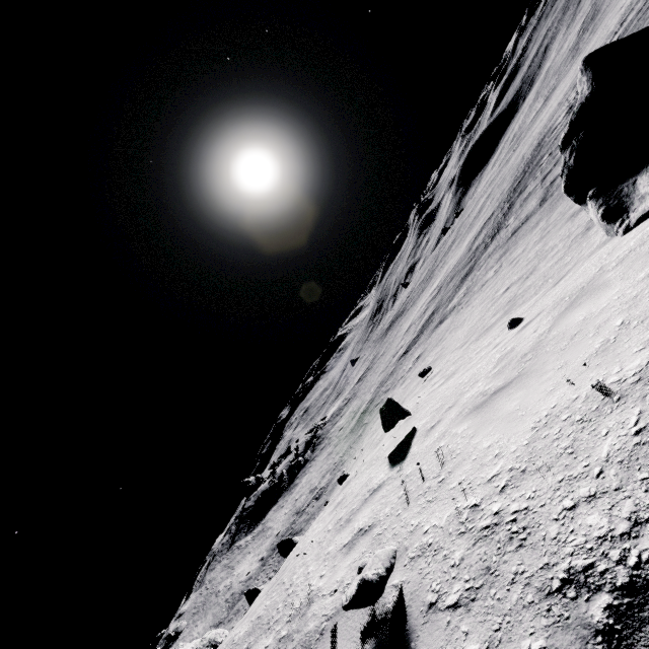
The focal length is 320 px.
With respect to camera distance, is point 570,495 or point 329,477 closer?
point 570,495

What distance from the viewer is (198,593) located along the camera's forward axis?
31266 millimetres

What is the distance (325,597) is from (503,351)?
169 inches

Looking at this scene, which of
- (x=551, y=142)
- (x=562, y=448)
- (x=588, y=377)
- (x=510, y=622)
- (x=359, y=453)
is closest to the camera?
(x=510, y=622)

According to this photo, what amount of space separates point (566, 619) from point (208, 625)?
3222 centimetres

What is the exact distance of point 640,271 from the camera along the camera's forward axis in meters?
3.44

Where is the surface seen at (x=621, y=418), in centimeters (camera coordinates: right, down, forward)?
(186, 59, 203)

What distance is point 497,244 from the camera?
56.6 feet

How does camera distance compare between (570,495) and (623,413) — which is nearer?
(570,495)

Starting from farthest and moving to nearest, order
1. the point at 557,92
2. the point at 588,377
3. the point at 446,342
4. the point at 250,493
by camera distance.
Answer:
the point at 250,493
the point at 557,92
the point at 446,342
the point at 588,377

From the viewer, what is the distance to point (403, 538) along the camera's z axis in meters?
3.06

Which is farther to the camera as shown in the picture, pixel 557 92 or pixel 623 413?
pixel 557 92

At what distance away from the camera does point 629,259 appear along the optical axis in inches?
154

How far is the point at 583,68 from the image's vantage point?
630 centimetres

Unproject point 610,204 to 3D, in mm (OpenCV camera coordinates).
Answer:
(4880, -2047, 5527)

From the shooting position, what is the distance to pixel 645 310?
9.23ft

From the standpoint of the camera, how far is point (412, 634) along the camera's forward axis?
2078 millimetres

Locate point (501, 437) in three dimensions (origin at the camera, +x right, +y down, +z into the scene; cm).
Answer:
(170, 108, 311)

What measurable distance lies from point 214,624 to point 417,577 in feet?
97.4

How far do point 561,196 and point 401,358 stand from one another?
577 inches

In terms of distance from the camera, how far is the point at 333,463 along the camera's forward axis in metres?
24.6

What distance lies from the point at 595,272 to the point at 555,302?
0.69 metres

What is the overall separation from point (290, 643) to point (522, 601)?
2681 mm
